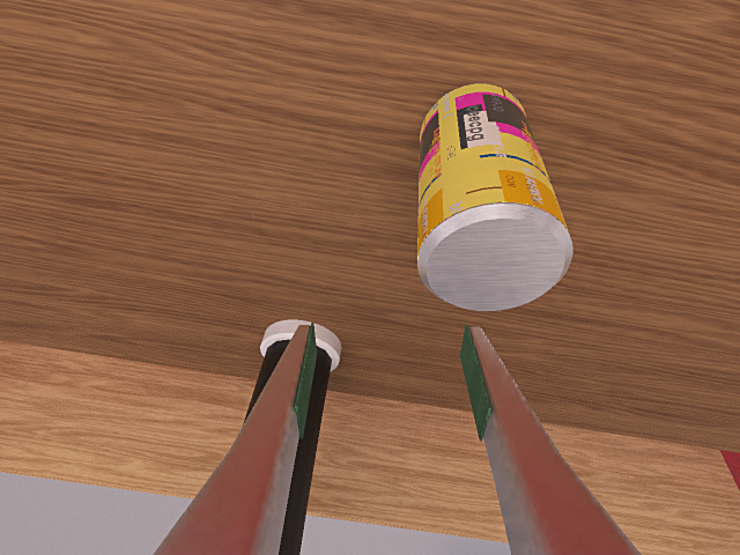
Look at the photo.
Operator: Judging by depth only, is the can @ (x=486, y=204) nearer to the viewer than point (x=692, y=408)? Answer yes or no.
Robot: Yes.
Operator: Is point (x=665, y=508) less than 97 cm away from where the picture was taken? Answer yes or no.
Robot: Yes.
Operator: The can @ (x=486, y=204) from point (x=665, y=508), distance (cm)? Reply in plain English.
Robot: Somewhere around 73.0 cm.
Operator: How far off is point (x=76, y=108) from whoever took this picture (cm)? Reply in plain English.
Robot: The camera is 26.9 cm from point (x=76, y=108).
